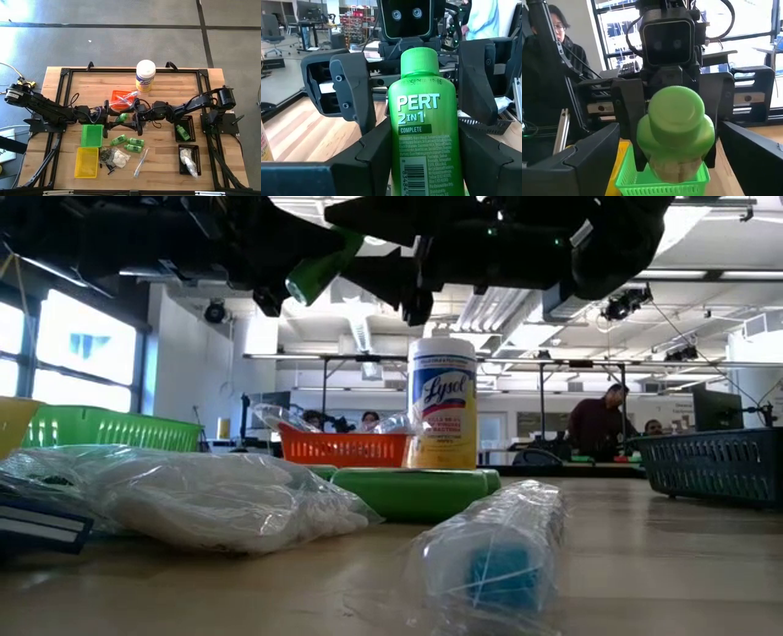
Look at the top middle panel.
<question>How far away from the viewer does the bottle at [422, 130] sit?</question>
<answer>0.087 meters</answer>
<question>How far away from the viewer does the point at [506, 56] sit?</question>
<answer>0.154 meters</answer>
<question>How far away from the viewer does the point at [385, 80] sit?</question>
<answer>0.167 meters</answer>
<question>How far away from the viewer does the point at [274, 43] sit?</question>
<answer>4.538 meters</answer>
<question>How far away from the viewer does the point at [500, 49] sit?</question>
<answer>0.154 meters</answer>
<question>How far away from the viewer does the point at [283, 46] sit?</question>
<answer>5.026 meters</answer>
